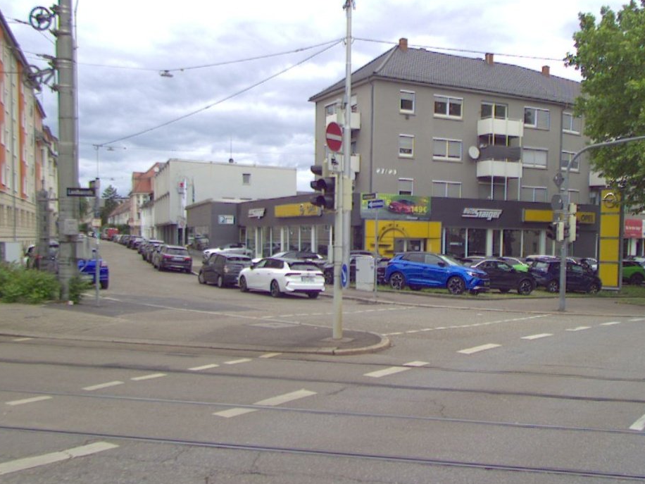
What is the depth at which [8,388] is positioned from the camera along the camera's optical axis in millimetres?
8121

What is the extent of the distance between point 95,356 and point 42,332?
8.71 ft

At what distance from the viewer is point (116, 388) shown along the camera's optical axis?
26.6 ft

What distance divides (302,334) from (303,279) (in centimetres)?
1240

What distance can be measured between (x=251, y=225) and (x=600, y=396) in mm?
45187

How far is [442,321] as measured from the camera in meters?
17.2

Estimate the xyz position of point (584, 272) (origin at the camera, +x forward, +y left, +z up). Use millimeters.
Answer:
(34512, -13126, -1487)

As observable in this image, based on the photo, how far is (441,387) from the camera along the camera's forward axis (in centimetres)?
851

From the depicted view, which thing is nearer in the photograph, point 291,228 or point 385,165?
point 385,165

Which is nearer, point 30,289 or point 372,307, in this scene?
point 30,289

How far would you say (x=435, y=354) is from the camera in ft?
36.3

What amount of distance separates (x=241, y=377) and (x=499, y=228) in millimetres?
44184

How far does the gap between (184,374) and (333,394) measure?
7.34 ft

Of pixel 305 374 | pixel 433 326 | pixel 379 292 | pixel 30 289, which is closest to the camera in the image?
pixel 305 374

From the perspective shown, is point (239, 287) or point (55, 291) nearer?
point (55, 291)

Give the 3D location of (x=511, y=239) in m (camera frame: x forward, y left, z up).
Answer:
(56.69, -15.48, 0.13)

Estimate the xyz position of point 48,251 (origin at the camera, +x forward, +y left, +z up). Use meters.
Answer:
(17.74, 6.83, -0.24)

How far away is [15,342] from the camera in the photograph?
11.7 metres

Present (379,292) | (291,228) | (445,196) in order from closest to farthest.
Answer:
(379,292)
(445,196)
(291,228)

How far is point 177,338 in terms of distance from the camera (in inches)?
478

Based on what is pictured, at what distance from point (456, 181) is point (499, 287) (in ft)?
53.8

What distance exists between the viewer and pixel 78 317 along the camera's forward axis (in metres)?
14.5

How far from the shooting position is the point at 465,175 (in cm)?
4917
